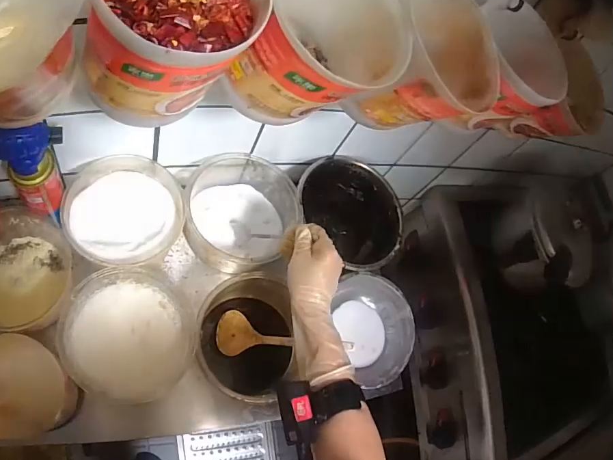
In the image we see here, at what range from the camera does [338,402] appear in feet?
1.407

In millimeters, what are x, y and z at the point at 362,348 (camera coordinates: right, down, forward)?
(101, 196, 693)

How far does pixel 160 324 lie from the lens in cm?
55.1

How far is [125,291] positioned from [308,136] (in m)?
0.369

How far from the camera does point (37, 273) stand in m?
0.536

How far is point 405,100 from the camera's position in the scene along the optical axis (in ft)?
1.206

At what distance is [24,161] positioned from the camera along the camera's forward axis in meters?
0.411

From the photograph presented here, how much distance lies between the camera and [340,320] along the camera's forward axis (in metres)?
0.690

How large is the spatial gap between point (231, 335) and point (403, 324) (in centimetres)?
29.6

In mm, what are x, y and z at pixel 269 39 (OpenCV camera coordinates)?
(-20, -135, 279)

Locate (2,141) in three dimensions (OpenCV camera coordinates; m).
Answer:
(-0.332, -0.108, 0.373)

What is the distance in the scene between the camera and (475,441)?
78.9 cm

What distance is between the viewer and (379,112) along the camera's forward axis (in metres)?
0.411

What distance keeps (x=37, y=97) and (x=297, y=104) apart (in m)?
0.205

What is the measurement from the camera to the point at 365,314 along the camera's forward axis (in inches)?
27.80

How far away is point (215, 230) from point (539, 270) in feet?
2.120

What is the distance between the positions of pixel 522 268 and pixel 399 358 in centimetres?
34.7
